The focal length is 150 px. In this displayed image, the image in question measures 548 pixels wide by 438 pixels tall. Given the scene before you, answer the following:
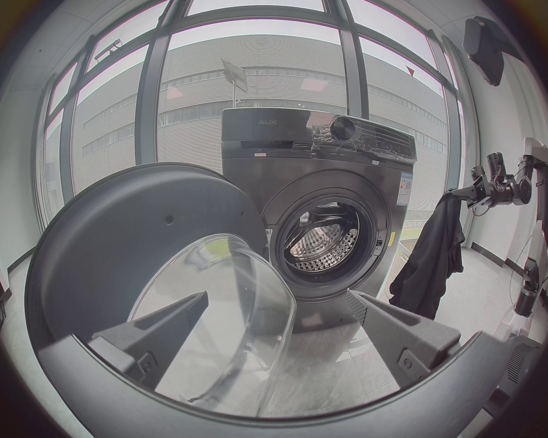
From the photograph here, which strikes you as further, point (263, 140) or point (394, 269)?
point (394, 269)

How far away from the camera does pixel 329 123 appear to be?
0.309 m

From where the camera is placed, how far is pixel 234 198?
211 mm

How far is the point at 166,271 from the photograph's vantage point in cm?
11.2

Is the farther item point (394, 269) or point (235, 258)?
point (394, 269)

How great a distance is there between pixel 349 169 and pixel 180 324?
425mm

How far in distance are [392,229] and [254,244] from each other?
0.461m

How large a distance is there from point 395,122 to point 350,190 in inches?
44.38

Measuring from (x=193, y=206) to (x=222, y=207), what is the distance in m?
0.048

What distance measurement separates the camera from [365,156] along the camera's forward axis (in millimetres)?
336

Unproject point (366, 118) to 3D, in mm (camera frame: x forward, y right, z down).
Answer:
(744, 599, -654)

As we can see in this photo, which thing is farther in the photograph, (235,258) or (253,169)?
(253,169)

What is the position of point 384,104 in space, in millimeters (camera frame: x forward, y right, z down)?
(793, 854, -893)

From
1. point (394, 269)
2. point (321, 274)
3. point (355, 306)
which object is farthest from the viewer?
point (394, 269)

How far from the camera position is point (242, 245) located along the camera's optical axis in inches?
9.42

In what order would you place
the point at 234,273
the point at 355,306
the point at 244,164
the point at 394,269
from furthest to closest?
the point at 394,269
the point at 244,164
the point at 234,273
the point at 355,306

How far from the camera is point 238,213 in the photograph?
8.86 inches

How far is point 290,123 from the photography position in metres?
0.306

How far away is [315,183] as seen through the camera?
366 mm

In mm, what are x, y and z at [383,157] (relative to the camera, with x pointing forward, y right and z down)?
(337, 307, -171)

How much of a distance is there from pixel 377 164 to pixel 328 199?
0.579 feet

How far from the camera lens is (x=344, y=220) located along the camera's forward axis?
49.1 centimetres

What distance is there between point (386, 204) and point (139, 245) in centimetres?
54.8
